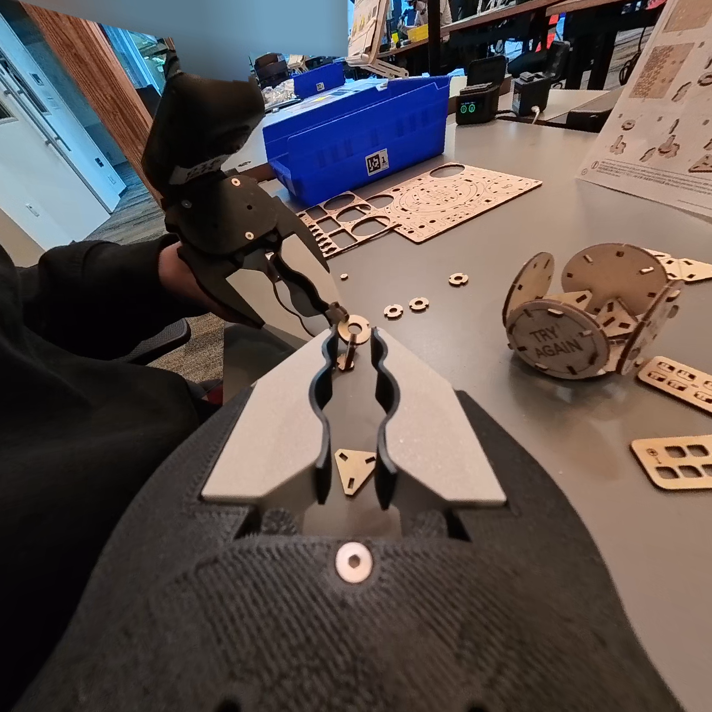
Estimate depth: the cut-out wooden sheet at 424,200. 41.9 centimetres.
Estimate depth: the wooden drum assembly at 559,339. 16.3 centimetres.
Estimate depth: the point at 547,264. 19.4 centimetres.
Estimate depth: the point at 111,213. 439.4 centimetres.
Estimate depth: the blue bin at 358,131. 45.5 centimetres.
Estimate depth: the point at 358,78. 358.6 centimetres.
Could you estimate how far the instruction sheet at 655,96 is from the camera? 29.0 centimetres.
